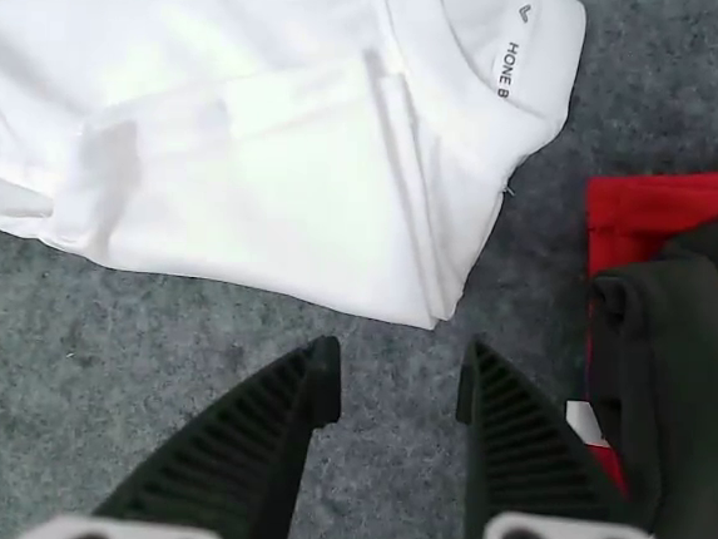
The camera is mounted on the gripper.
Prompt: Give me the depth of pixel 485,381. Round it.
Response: 0.11 meters

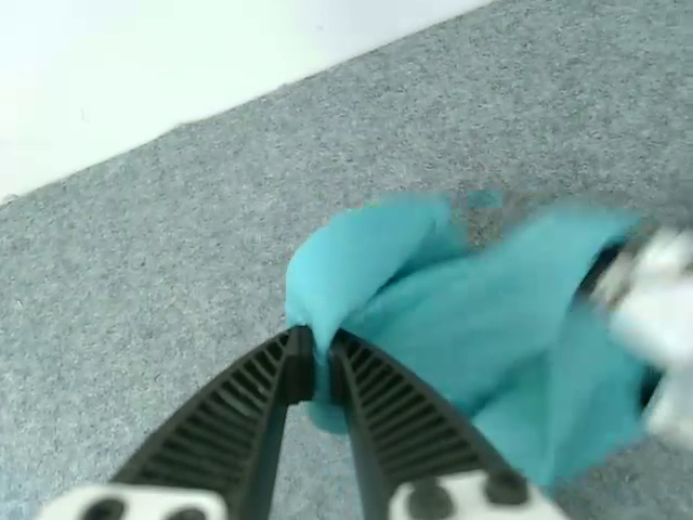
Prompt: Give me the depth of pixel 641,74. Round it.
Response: 0.39 meters

